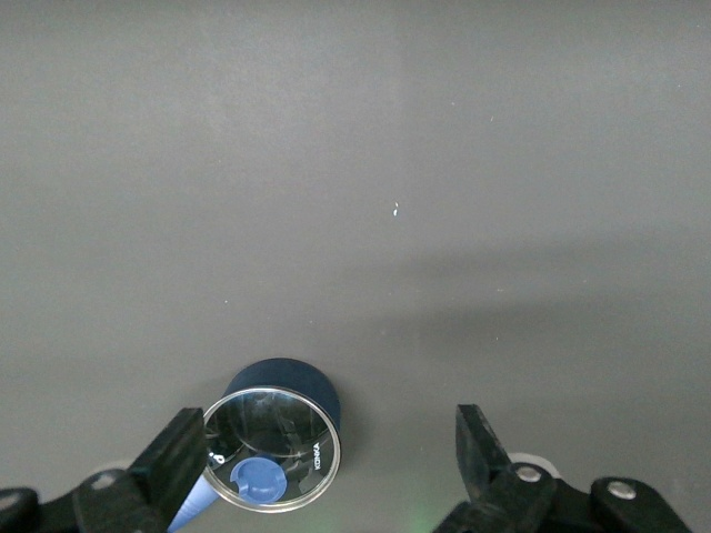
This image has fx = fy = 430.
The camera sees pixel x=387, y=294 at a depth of 542 mm.
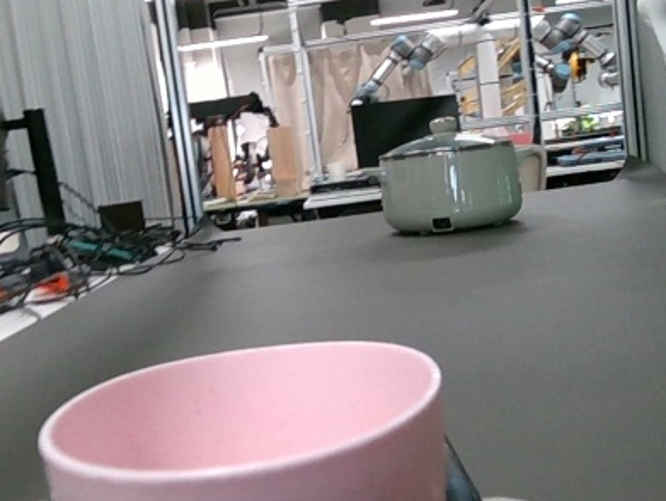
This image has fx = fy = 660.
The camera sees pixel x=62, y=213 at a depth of 1333 mm.
